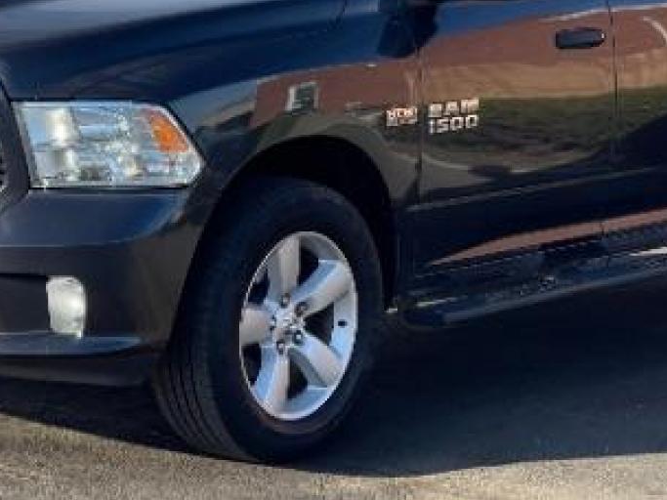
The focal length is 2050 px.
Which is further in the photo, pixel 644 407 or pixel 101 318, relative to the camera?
pixel 644 407

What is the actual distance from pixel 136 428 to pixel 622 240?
6.57 ft

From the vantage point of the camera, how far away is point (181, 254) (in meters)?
5.67

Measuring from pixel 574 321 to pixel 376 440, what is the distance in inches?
87.1

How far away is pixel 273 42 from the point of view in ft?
19.7

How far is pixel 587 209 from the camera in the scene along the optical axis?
23.7 ft

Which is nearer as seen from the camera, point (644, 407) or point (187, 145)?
point (187, 145)

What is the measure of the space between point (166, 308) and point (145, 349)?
127 millimetres

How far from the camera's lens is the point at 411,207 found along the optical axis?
6.47 metres

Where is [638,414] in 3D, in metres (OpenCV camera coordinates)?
(1.03, 0.56, 6.98)

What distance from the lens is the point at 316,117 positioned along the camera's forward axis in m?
6.06

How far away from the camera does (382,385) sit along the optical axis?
23.9 ft

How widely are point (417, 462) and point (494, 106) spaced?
1.23m

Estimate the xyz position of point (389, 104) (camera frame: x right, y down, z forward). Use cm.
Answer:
(17, -45, 630)

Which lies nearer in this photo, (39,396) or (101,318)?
(101,318)

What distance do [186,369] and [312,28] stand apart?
110cm

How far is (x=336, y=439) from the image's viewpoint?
6.41 metres

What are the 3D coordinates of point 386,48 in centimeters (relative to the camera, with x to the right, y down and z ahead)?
(16, -62, 631)

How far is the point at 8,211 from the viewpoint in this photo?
5.57 metres

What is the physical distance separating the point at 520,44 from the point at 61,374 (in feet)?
6.73

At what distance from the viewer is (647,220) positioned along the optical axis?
7.55 m
